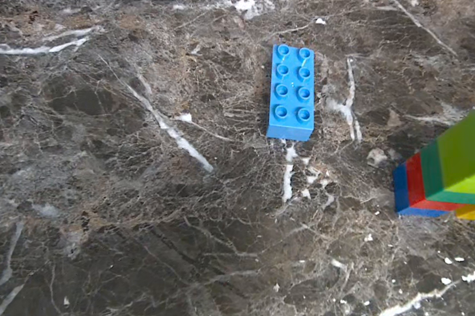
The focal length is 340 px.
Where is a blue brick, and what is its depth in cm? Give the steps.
Pixel: (292, 66)
Edges: (289, 139), (296, 47)
Apparent size = sqrt((296 - 289)^2 + (139 - 47)^2) = 92 px
Real size ≈ 6.7 cm
Depth = focal length * real size / apparent size = 340 * 6.7 / 92 = 24.8 cm
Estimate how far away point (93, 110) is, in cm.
22.9
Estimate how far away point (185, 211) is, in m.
0.218
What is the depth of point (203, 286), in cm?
20.4
